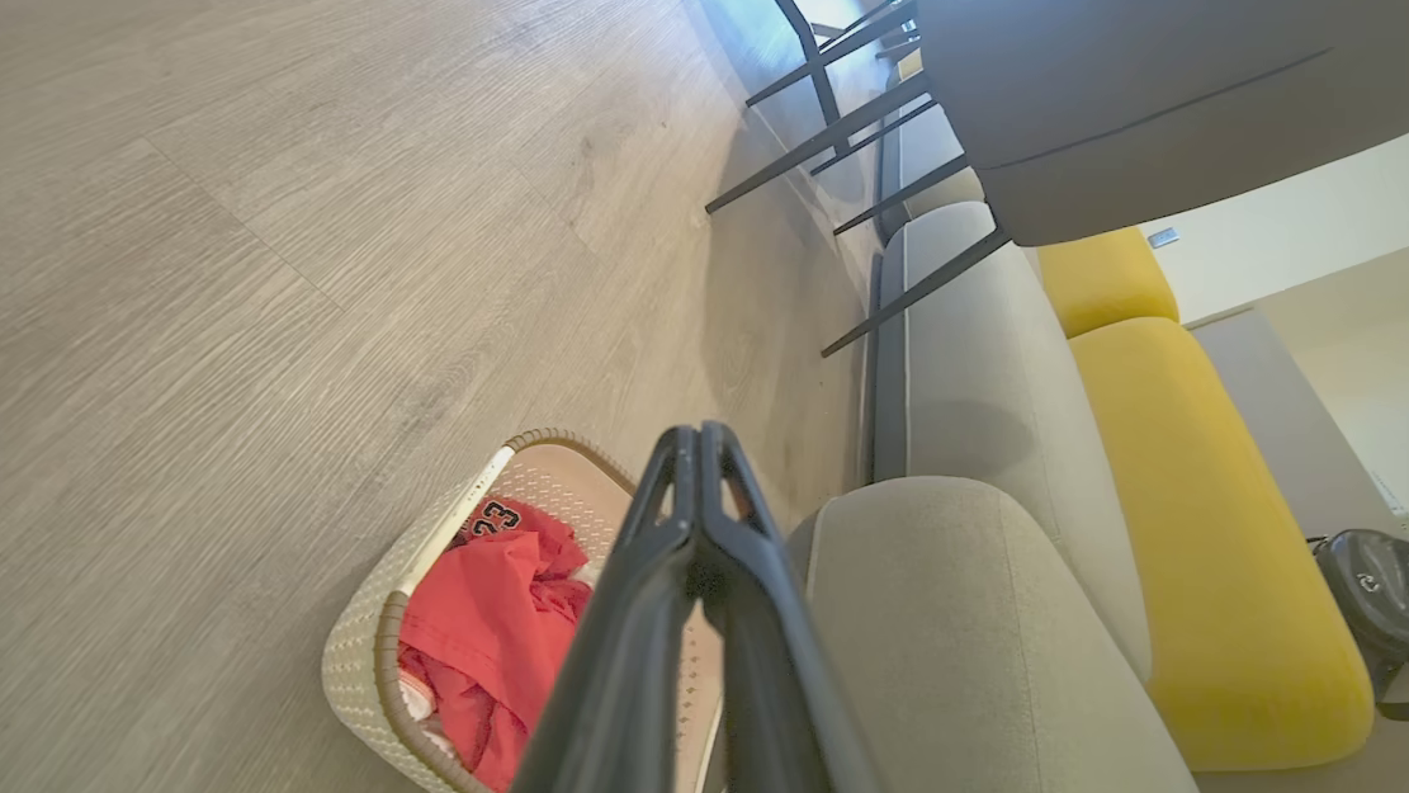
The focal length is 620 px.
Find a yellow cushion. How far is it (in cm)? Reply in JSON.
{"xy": [1259, 684], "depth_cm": 112.9}
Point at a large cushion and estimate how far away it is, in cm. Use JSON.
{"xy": [1006, 716], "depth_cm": 52.1}
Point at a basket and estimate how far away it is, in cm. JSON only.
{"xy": [549, 472], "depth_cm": 49.8}
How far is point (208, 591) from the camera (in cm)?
38.7
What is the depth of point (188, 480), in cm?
39.9
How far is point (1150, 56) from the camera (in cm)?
76.0
